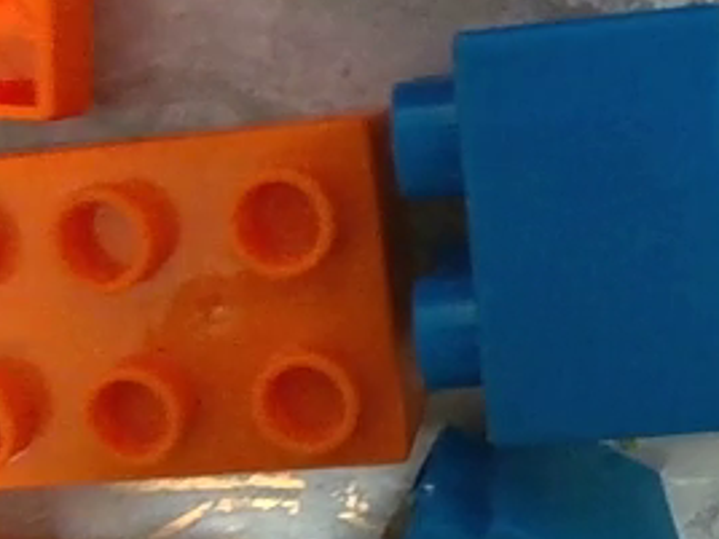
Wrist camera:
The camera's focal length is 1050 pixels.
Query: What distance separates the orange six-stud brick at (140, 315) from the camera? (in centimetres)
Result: 9.6
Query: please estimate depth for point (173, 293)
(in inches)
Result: 3.7
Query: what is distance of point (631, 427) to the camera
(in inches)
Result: 3.1
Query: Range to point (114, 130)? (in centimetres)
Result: 11.3
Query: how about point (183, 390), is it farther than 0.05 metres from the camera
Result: Yes.
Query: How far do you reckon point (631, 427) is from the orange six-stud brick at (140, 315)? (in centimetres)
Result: 4.5
